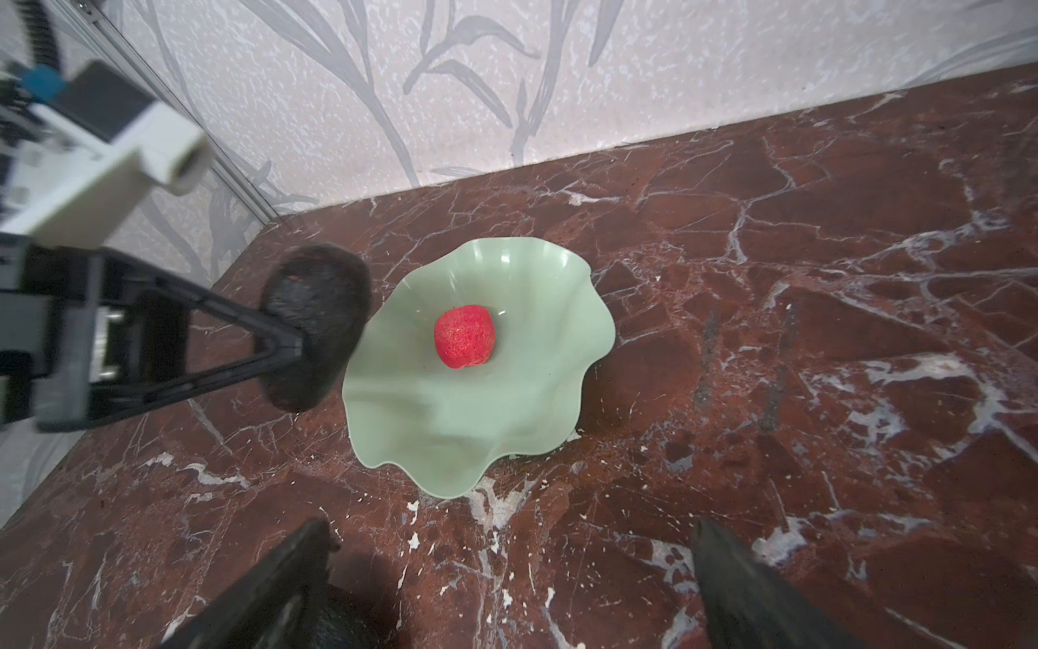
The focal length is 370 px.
Q: Is the red fruit @ 463,332 narrower than 2.9 centimeters or not?
(A) No (B) Yes
A: A
Q: Toward the red fruit @ 463,332, how far does the bowl @ 434,420 need to go in each camera direction: left/right, up/down, forward/back?
(A) 2.6 centimeters left, 7.4 centimeters down and 0.7 centimeters back (B) 2.6 centimeters left, 7.4 centimeters up and 0.7 centimeters back (C) 2.6 centimeters right, 7.4 centimeters down and 0.7 centimeters back (D) 2.6 centimeters right, 7.4 centimeters up and 0.7 centimeters back
A: D
